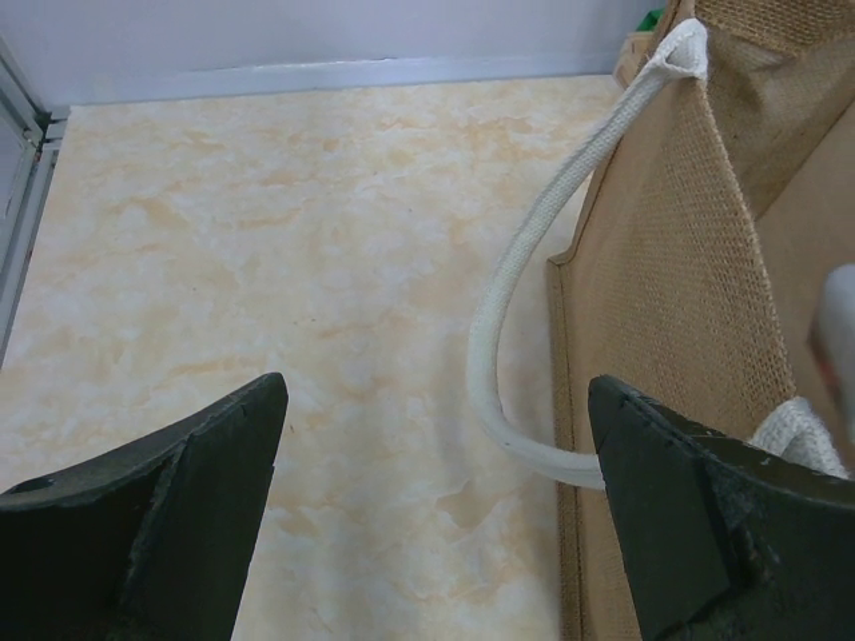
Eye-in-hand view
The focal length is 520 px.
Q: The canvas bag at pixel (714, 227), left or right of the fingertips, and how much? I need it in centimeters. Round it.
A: right by 8
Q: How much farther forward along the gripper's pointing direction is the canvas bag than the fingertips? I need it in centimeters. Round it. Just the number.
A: 4
